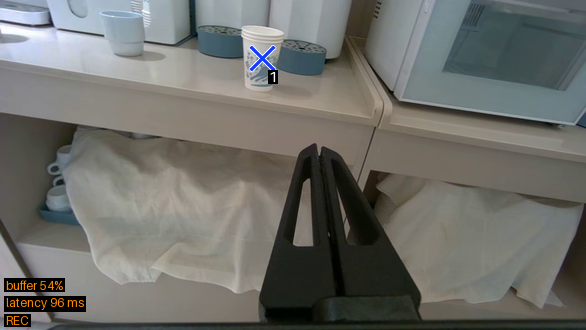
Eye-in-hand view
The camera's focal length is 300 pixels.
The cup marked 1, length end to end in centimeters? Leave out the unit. 11.4
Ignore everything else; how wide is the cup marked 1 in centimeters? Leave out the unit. 5.9
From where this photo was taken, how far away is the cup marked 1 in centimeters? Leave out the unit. 50.9
